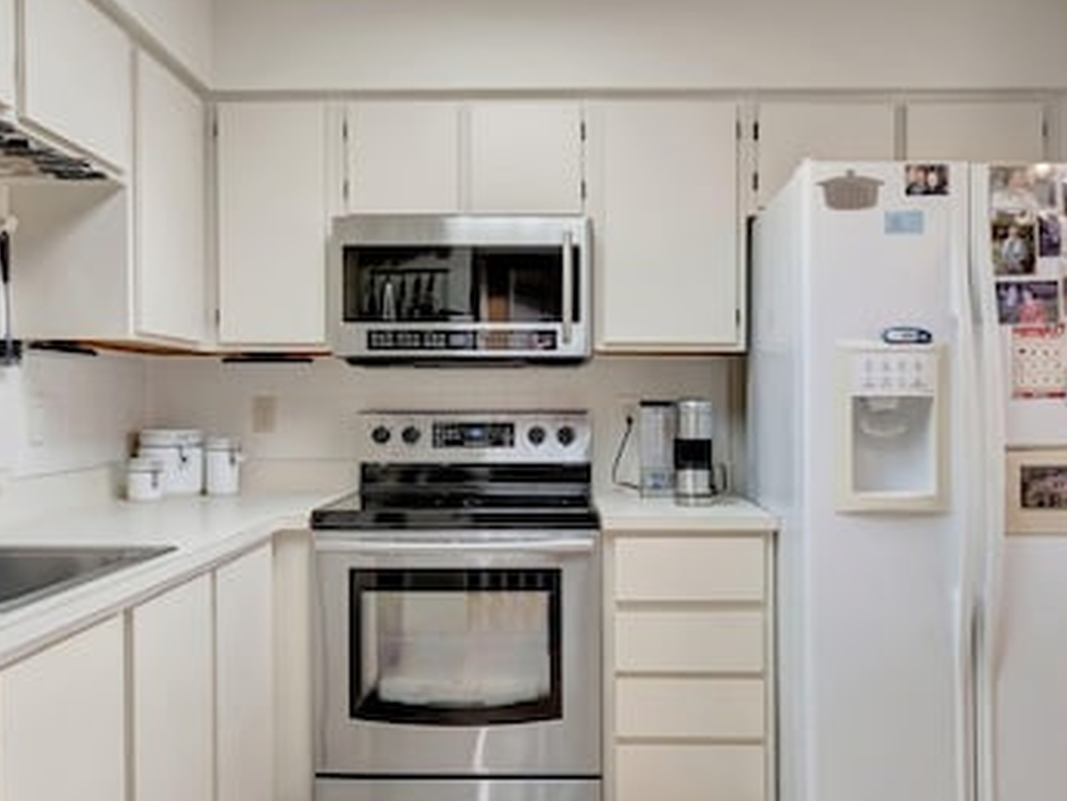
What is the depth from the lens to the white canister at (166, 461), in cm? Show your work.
Opposite edges: (134, 455), (204, 455)
True size across the line of sight ≈ 21.0 cm
Apparent size = 204 − 134 = 70 px
Focal length ≈ 950 px
Distance = focal length × true size / apparent size = 950 × 21.0 / 70 = 285.0 cm
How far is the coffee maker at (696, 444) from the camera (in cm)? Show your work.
Opposite edges: (692, 399), (695, 501)
True size across the line of sight ≈ 30.5 cm
Apparent size = √((695 − 692)² + (501 − 399)²) = 102 px
Distance = focal length × true size / apparent size = 950 × 30.5 / 102 = 284.1 cm
